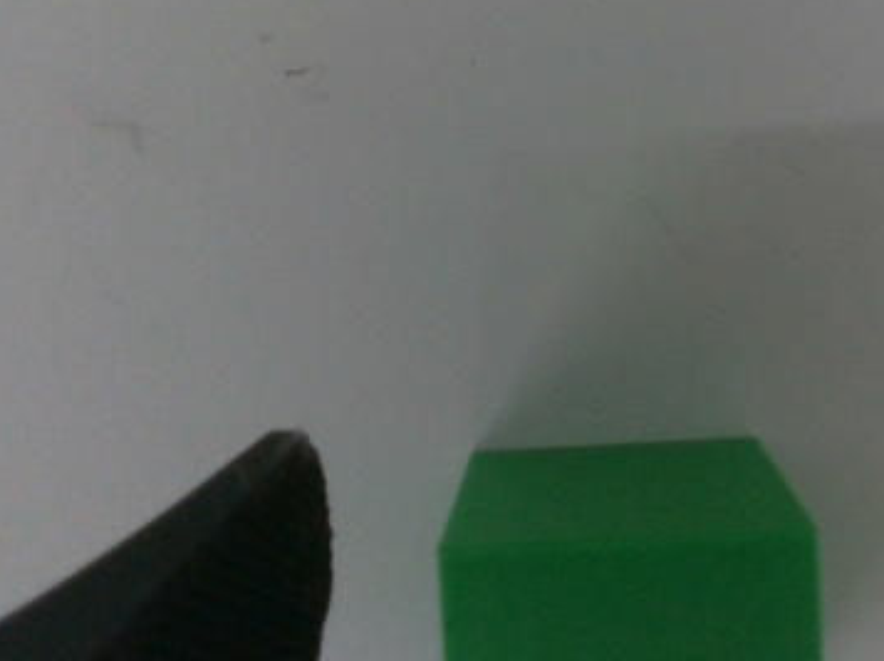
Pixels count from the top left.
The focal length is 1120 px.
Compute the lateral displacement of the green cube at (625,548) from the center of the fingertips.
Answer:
0.4 centimetres left.
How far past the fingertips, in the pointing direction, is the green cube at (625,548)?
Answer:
2.9 centimetres.
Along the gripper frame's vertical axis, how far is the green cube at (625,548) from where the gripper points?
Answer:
2.7 centimetres down.
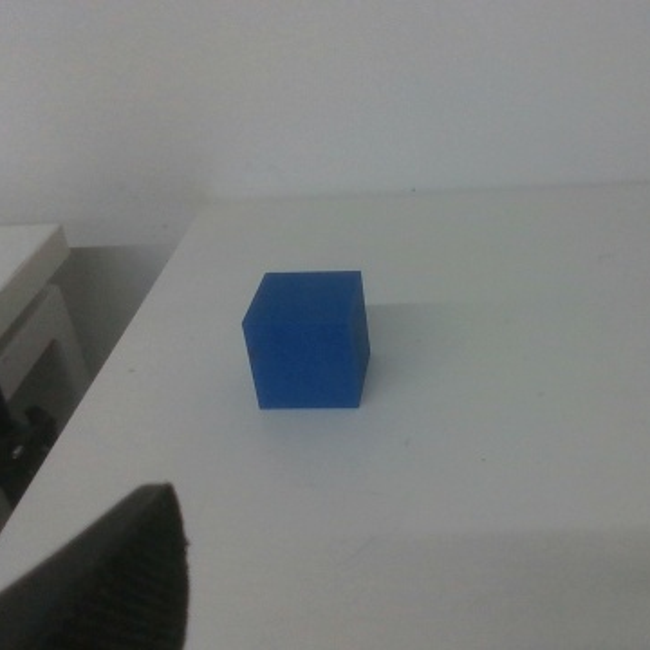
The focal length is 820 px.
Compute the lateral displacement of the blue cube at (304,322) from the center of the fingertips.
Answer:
5.3 centimetres left.
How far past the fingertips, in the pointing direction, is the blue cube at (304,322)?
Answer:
24.0 centimetres.
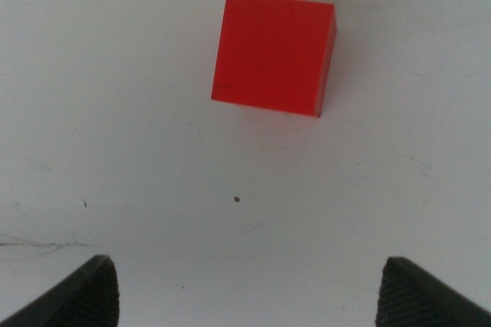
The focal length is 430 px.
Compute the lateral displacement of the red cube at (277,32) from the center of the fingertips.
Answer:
1.7 centimetres right.
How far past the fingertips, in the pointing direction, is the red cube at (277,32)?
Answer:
11.2 centimetres.
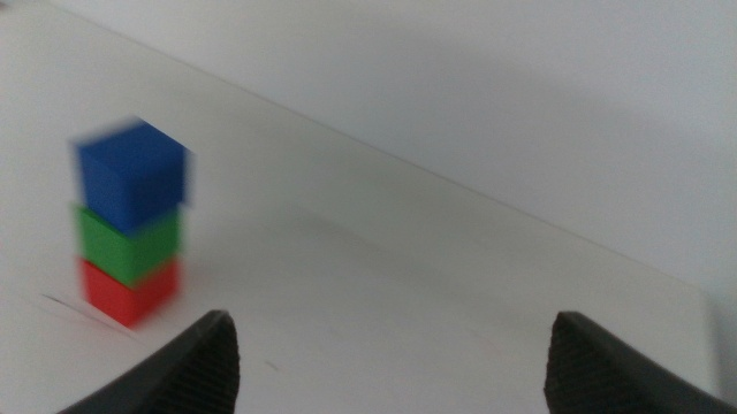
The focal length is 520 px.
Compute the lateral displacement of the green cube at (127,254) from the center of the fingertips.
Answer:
17.6 centimetres left.
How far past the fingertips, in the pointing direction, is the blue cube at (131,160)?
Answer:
22.9 centimetres.
